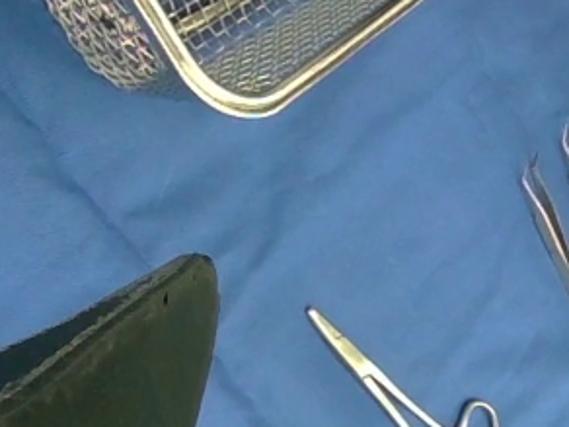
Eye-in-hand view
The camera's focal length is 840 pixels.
Out of the spot at (199,342) and the spot at (447,53), the one further from the camera is the spot at (447,53).
Depth-wise, of the spot at (244,314) and the spot at (419,180), the nearer is the spot at (244,314).
In camera coordinates, the spot at (384,408) has a depth of 0.38 m.
